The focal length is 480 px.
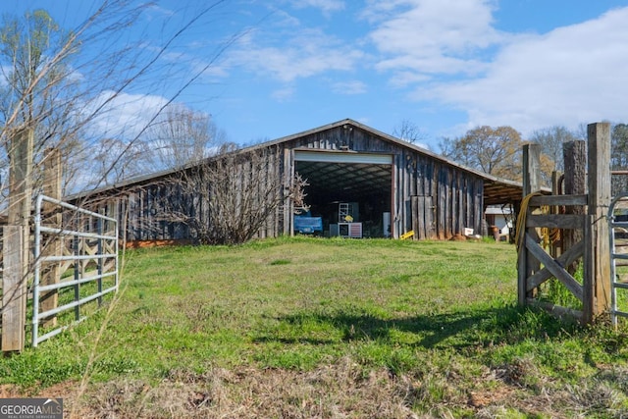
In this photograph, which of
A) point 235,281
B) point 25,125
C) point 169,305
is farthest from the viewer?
point 235,281

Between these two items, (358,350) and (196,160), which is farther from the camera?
(196,160)

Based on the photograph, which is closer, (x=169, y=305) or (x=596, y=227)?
(x=596, y=227)

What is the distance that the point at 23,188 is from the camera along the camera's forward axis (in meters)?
2.29

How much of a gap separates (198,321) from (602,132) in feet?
16.6

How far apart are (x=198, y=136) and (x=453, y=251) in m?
15.0

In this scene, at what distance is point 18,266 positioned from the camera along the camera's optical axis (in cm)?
430

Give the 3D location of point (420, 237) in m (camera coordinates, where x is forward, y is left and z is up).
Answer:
(21.62, -4.77, -1.27)

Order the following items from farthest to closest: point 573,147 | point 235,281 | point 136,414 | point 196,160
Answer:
point 196,160 → point 235,281 → point 573,147 → point 136,414

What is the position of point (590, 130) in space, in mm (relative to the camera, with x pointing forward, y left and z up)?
(5066, -2898, 824)

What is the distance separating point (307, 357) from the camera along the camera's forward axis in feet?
14.7

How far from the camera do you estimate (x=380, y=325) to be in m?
5.76

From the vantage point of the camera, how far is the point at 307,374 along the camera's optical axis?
13.4ft

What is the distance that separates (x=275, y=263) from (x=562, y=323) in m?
8.57

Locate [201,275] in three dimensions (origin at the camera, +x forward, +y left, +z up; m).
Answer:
(10.56, 2.46, -1.44)

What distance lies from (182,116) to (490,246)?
18.1 meters

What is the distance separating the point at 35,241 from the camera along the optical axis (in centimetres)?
404

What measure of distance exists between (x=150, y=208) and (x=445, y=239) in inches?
505

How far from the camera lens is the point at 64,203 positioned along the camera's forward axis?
343 centimetres

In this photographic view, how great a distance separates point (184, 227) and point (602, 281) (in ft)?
55.8

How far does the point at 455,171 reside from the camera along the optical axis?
22.3 metres

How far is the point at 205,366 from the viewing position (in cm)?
423
